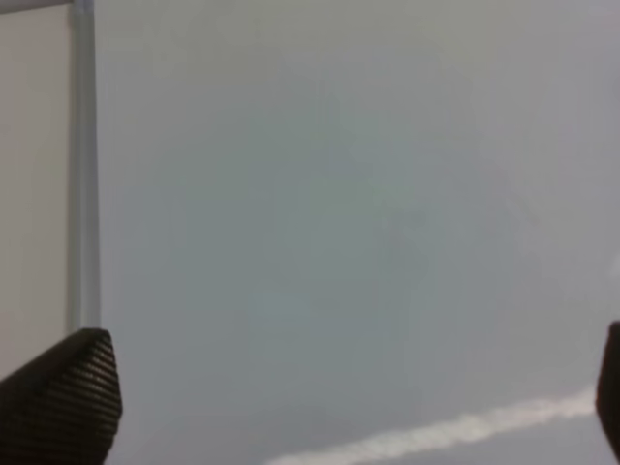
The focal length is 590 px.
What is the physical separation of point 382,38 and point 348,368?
284 mm

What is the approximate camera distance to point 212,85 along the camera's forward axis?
0.49 m

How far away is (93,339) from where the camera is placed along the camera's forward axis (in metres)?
0.12

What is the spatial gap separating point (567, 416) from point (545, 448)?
0.03 m

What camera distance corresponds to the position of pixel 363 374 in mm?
391

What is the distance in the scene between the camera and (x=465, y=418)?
378mm

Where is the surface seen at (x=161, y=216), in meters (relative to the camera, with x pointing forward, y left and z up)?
(0.445, 0.116, 0.015)

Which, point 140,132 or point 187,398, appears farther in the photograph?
point 140,132

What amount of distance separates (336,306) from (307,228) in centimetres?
6.4

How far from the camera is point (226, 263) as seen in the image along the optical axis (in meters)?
0.43

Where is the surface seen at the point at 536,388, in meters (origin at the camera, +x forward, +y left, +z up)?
(0.385, -0.143, -0.099)

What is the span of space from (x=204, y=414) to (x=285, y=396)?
0.05 m

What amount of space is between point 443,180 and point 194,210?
19.0 cm

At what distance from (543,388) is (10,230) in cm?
39.9

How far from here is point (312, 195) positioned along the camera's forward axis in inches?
17.59

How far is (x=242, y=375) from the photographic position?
1.291ft

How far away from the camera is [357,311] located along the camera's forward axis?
0.41 m

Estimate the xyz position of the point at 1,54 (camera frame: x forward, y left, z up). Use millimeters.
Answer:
(522, 277, 160)

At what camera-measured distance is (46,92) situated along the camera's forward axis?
19.76 inches

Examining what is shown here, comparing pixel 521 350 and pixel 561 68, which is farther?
pixel 561 68

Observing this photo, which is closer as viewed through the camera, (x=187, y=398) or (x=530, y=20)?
(x=187, y=398)
